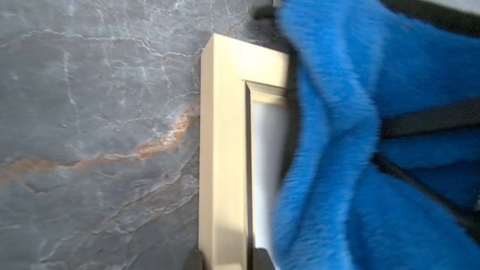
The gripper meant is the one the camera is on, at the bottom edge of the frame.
How far must the arm move sideways so the gripper is aligned with the blue plush cloth near (x=385, y=51)? [millimeters]
Right by 81 millimetres.
How much more must the gripper move forward for its fingers to be level with the blue plush cloth near (x=385, y=51)? [millimeters]
45 millimetres.
